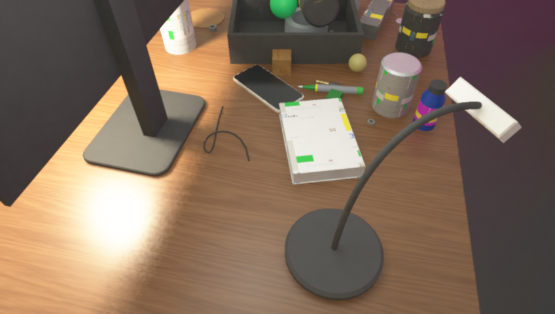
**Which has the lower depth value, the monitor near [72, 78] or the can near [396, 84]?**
the monitor

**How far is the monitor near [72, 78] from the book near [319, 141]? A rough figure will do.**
about 402 mm

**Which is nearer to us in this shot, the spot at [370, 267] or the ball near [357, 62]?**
the spot at [370, 267]

